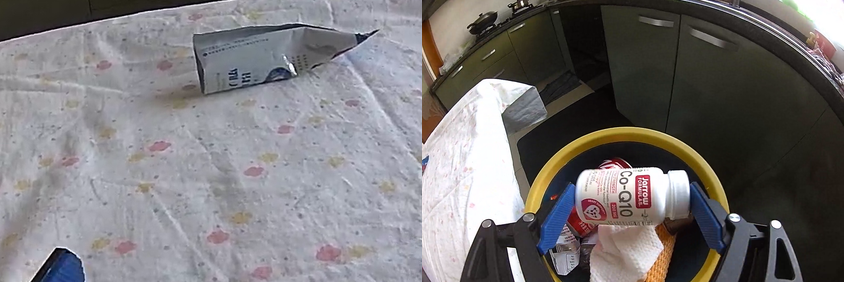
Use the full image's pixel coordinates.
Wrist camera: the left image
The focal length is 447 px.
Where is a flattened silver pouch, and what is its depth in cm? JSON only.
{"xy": [269, 60], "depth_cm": 28.1}
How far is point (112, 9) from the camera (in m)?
1.392
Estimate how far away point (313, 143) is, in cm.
24.0
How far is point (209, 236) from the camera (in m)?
0.191
